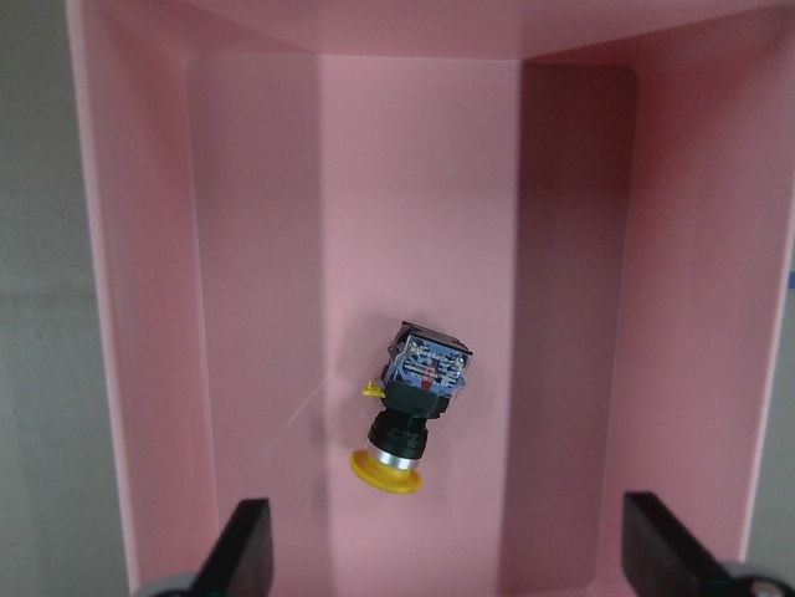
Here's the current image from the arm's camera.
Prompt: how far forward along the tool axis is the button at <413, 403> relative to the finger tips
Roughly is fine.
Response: Roughly 12 centimeters

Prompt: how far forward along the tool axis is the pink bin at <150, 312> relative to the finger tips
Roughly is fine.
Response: Roughly 6 centimeters

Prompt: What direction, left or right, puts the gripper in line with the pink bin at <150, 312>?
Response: Left

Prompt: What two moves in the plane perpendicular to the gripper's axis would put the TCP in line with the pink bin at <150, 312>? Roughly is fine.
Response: Left: 11 centimeters, then up: 5 centimeters

